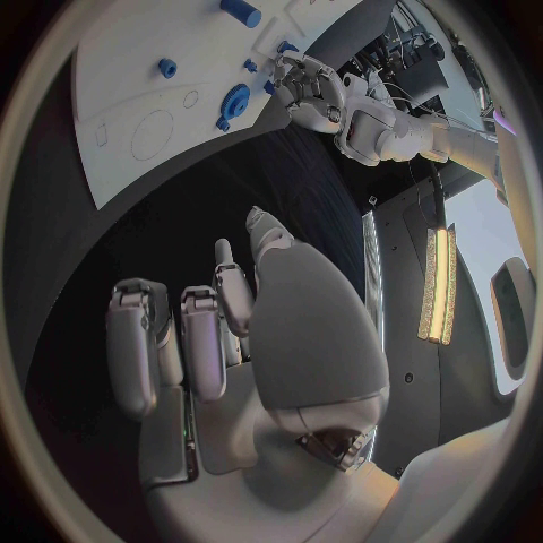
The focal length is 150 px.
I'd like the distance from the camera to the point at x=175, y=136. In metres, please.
Somewhere near 0.170 metres.
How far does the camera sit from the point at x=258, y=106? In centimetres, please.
29.2 centimetres.
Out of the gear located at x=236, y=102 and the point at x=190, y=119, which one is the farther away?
The gear located at x=236, y=102 is deeper.
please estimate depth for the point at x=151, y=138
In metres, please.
Depth: 0.132 metres.
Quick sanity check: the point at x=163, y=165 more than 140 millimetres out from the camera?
yes
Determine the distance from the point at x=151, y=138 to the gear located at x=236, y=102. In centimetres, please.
~15.1 centimetres
